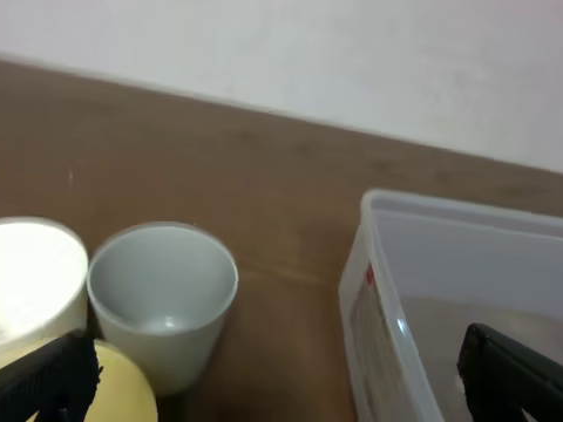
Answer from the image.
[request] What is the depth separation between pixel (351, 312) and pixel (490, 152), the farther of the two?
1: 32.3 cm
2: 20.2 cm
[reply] 1: 32.3 cm
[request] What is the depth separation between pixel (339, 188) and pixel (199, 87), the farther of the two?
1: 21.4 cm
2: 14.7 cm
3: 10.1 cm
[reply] 3: 10.1 cm
